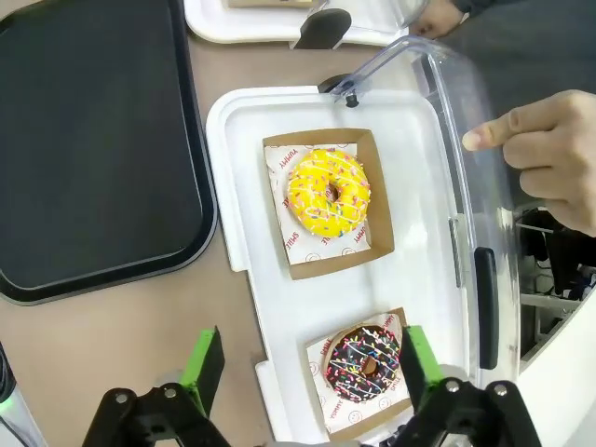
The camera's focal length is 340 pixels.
Q1. Straight-line distance, the point at (320, 42) to the yellow donut at pixel (329, 194)? No need to be exact.
A1. 0.19 meters

Q2. From the camera, how far is the point at (291, 212)? No need to be exact.
A2. 0.35 meters

Q3. What's the z-distance of the yellow donut at pixel (329, 194) from the camera? No need to be exact.
A3. 0.34 meters

Q4. For my depth test, please say which of the point at (284, 409) and the point at (512, 390) is the farther object.
A4. the point at (284, 409)

Q5. Estimate depth: the point at (536, 394). No need to be exact.
A5. 0.57 meters

